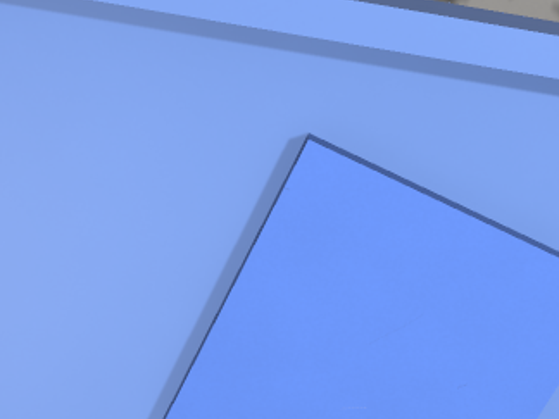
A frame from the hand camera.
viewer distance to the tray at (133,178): 0.178 meters
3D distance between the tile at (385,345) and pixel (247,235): 0.033 meters
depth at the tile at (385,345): 0.184 meters
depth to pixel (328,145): 0.173 meters
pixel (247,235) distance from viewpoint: 0.182 meters
